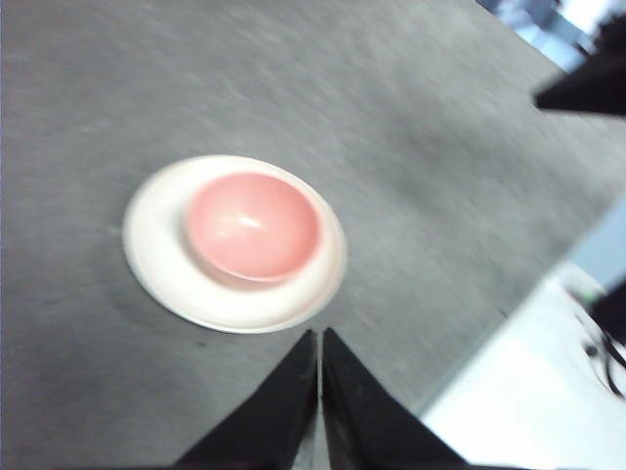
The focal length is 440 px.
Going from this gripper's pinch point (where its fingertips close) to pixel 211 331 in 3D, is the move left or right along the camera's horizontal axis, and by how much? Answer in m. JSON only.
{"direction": "left", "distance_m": 0.095}

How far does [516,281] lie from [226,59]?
1.570 ft

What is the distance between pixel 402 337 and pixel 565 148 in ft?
1.64

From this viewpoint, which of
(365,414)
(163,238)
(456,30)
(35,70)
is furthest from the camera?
(456,30)

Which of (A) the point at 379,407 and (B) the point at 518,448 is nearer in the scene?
(A) the point at 379,407

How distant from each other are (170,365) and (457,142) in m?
0.50

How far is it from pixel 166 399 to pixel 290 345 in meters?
0.11

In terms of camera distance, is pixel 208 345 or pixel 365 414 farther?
pixel 208 345

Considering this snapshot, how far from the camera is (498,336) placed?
1.526ft

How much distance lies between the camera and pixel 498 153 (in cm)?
66.9

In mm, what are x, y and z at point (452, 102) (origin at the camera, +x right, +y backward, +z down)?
(213, -718, -215)

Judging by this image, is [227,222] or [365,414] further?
[227,222]

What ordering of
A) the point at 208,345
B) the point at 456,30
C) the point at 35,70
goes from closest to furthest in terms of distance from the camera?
the point at 208,345 < the point at 35,70 < the point at 456,30

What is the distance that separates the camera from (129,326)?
369mm

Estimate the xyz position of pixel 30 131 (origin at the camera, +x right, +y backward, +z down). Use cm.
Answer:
(-29.6, -45.7, -10.6)

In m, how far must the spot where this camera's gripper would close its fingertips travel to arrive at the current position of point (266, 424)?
0.05

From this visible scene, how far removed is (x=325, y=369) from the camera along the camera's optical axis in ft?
0.35

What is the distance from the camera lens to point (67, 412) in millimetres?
320

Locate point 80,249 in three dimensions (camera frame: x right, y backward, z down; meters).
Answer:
(-0.213, -0.397, 0.012)

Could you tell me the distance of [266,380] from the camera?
0.09 metres

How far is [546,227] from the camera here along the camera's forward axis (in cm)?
59.5

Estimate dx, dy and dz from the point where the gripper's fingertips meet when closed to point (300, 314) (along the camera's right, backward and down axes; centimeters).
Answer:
(-1.9, -28.5, 4.3)

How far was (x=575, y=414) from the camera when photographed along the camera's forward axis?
0.43 m

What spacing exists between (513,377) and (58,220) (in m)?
0.46

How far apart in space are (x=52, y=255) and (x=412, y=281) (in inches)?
13.58

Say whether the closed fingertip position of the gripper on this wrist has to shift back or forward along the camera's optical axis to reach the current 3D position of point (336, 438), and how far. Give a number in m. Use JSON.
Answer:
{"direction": "back", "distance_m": 0.027}

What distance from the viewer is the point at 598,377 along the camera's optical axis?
0.47m
